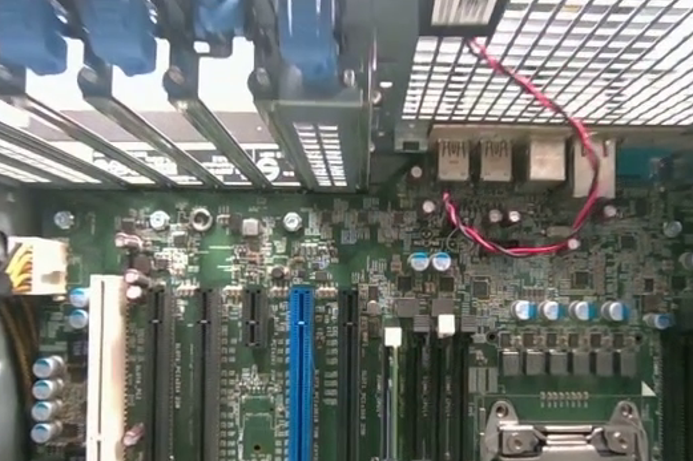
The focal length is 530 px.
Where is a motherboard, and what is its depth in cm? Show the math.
Pixel: (306, 336)
Edges: (40, 387), (661, 351)
Apparent span = √((661 - 40)² + (387 - 351)²) = 622 px
Real span ≈ 26.9 cm
Distance = focal length × real span / apparent span = 530 × 26.9 / 622 = 22.9 cm
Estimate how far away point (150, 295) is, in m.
0.219
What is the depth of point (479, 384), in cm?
23.0
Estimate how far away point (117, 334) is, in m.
0.220
